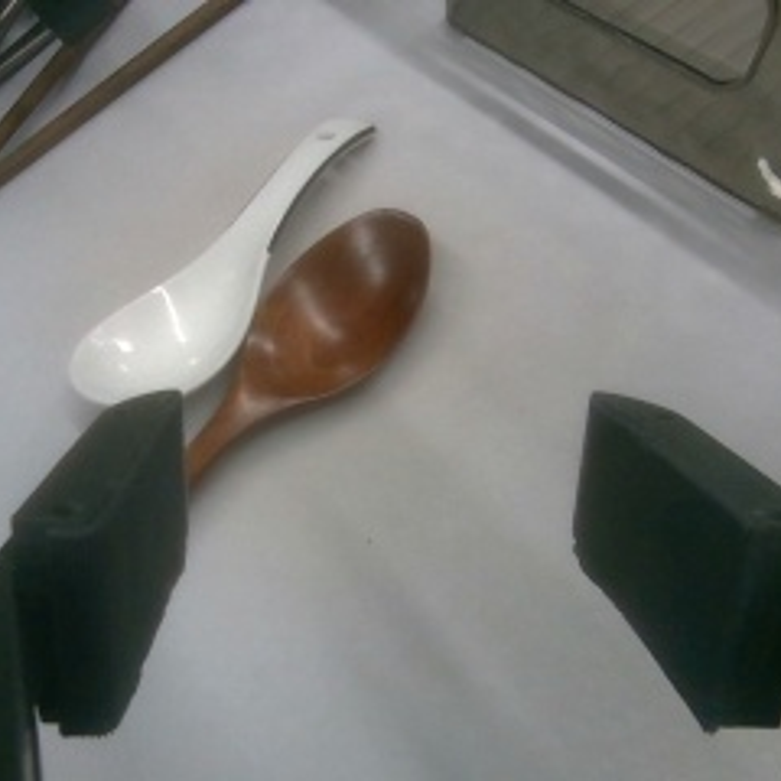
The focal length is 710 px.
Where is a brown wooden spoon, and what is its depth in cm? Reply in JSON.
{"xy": [340, 304], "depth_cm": 19.0}
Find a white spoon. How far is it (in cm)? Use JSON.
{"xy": [167, 340], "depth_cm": 19.8}
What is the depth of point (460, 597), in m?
0.168
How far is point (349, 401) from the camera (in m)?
0.196
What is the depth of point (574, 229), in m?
0.214
